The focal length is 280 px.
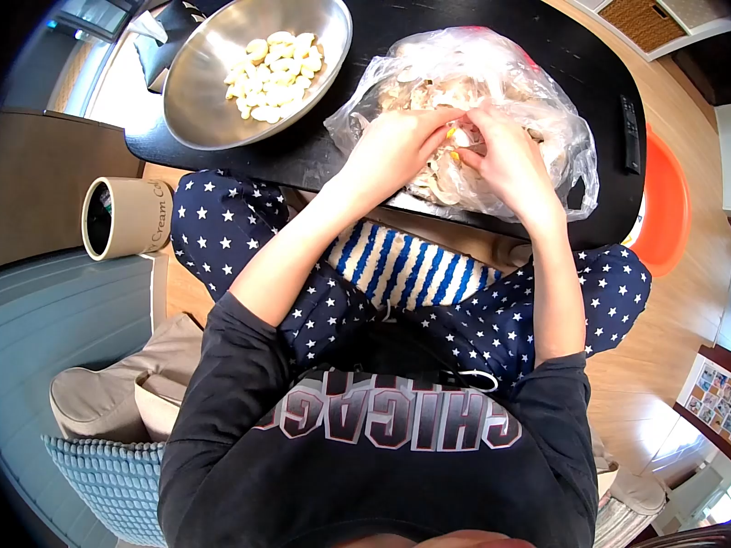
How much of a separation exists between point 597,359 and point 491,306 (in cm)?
76.0

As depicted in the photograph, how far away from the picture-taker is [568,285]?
0.218 meters

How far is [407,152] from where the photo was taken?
22.0 cm

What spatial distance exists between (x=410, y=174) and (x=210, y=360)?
0.861 ft

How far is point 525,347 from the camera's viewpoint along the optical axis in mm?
348

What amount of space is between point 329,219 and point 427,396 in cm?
18.6

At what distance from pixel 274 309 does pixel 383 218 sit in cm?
51.8

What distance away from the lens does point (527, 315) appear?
0.339 metres

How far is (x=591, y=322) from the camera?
279 mm

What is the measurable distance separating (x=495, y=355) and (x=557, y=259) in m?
0.210

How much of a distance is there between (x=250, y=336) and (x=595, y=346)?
440 millimetres

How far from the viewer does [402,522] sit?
0.454 feet

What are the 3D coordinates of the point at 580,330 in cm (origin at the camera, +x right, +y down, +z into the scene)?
(23.8, 6.2, 24.1)

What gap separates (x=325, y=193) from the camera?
0.254m

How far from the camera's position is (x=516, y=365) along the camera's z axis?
0.348 m

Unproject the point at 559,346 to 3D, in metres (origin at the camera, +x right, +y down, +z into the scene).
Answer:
(0.216, 0.081, 0.252)

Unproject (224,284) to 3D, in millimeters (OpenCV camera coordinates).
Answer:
(-174, 12, 315)

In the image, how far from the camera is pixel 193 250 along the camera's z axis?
0.290 meters
